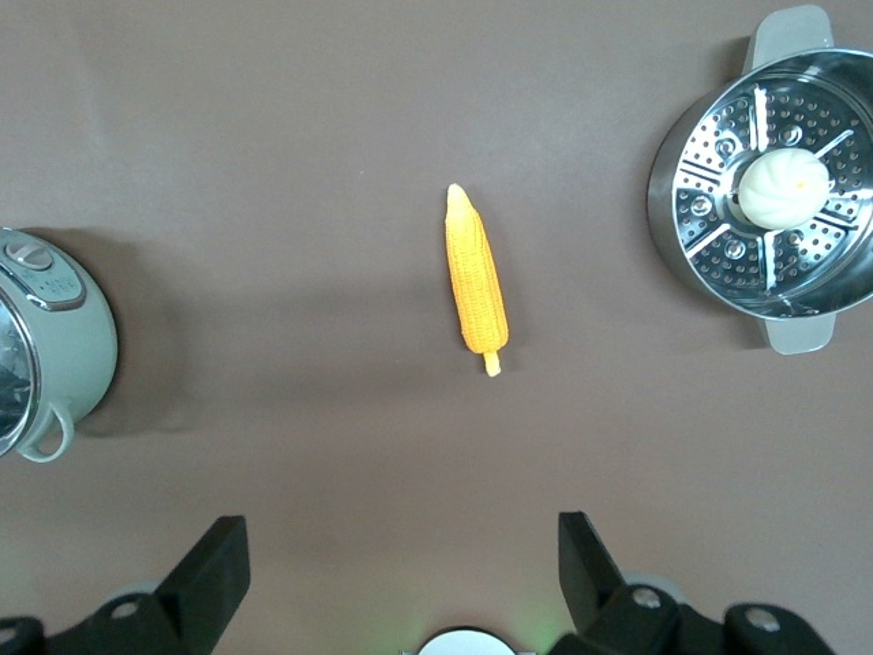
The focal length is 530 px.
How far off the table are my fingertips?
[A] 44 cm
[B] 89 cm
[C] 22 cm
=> [A]
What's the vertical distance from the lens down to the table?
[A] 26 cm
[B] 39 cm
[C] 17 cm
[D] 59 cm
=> [D]
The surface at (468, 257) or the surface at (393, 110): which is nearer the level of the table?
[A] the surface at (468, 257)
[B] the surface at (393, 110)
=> [B]
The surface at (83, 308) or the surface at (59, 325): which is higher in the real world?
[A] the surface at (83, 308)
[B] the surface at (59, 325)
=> [B]
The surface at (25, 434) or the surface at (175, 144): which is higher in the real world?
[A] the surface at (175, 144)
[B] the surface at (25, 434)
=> [B]
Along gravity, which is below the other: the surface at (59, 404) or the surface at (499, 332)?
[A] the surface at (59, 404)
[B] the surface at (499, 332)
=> [B]
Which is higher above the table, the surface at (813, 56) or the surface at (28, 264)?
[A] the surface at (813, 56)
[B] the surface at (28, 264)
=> [B]
